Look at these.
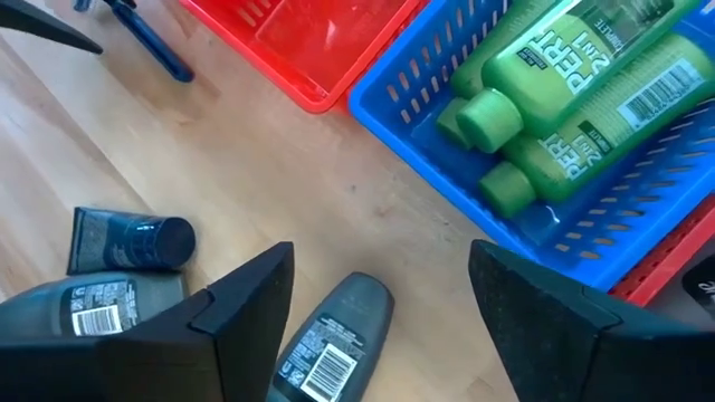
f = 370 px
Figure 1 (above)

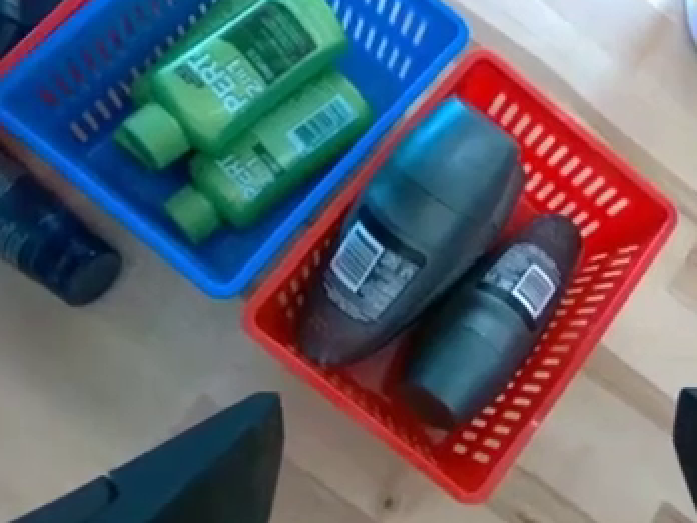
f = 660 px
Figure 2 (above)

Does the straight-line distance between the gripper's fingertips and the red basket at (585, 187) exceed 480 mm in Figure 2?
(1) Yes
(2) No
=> 2
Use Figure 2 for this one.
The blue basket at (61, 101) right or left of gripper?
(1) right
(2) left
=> 2
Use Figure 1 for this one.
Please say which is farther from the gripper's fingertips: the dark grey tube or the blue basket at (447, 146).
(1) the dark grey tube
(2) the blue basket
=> 1
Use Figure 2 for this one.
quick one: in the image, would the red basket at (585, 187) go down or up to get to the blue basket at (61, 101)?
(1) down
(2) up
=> 2
